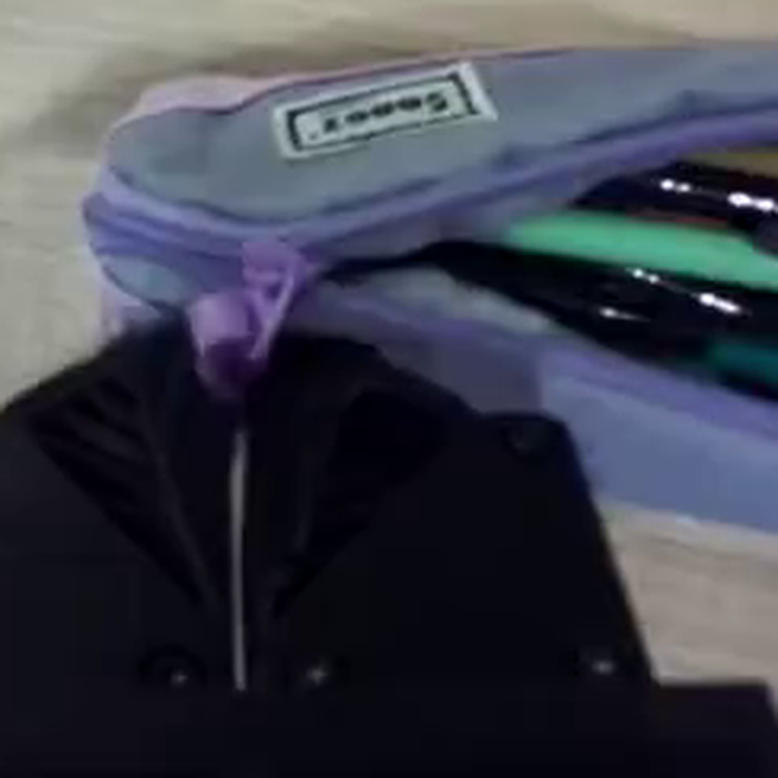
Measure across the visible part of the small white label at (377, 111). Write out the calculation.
Actual size ≈ 4.0 cm
Edge pixels: (274, 133), (483, 90)
Size in the image = √((483 - 274)² + (133 - 90)²) = 213 px
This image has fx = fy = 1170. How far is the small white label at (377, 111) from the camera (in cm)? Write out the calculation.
Distance from the camera = focal length · actual size / size in the image = 1170 · 4.0 / 213 = 22.0 cm
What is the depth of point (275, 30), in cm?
27.2
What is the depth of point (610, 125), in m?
0.21
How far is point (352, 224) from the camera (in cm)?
20.6
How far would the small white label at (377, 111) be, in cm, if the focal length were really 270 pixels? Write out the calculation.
Distance from the camera = focal length · actual size / size in the image = 270 · 4.0 / 213 = 5.1 cm
